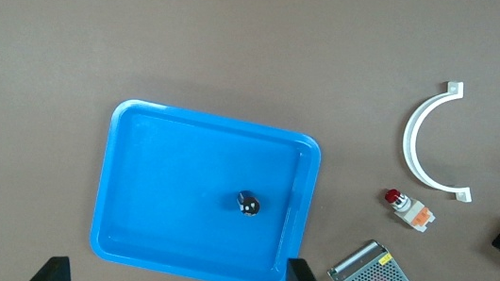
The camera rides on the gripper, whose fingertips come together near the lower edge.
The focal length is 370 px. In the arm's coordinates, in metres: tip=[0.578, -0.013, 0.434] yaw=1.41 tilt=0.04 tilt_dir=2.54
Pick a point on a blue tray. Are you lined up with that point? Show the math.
Blue tray: at (177, 165)
Where the gripper would land: (190, 165)
Gap right in the image ≈ -0.021 m
Gap up in the image ≈ 0.000 m
Image right, in the arm's axes = (cos(yaw), sin(yaw)) = (cos(1.41), sin(1.41)) = (0.160, 0.987)
Image up, in the arm's axes = (-sin(yaw), cos(yaw)) = (-0.987, 0.160)
Move = gap right × image right + gap up × image up = -0.021 × (0.160, 0.987) + 0.000 × (-0.987, 0.160) = (-0.003, -0.021) m
New position = tip + move = (0.578, -0.013) + (-0.003, -0.021) = (0.575, -0.034) m
Distance to move = √((-0.003)² + (-0.021)²) = 0.021 m
Lined up (within 0.02 m)? 0.021 ≥ 0.02, so no
